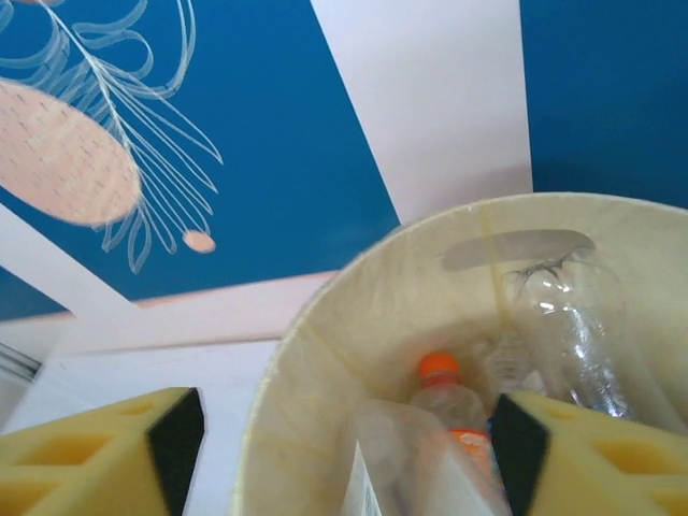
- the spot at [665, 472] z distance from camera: 6.2 centimetres
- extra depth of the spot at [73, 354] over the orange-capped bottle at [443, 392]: 49.2 centimetres
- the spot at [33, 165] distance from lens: 41.3 centimetres
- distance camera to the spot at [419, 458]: 21.1 centimetres
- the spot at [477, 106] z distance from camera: 31.4 centimetres
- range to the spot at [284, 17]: 27.9 centimetres
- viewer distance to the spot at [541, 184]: 36.2 centimetres
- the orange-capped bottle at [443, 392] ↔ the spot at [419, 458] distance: 8.4 centimetres
